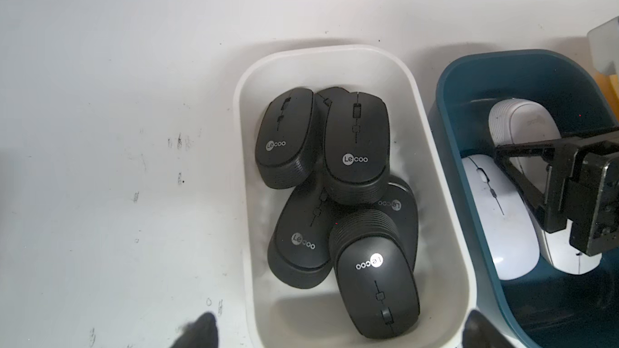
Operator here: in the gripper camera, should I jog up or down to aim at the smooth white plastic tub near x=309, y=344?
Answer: Down
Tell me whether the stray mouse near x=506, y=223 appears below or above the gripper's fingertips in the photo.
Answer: Above
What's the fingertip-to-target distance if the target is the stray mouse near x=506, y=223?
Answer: 23.8 centimeters
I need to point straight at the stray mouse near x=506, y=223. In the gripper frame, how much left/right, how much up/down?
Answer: Right: 15.2 centimeters; down: 9.2 centimeters
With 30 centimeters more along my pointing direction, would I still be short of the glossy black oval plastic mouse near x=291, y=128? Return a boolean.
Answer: False
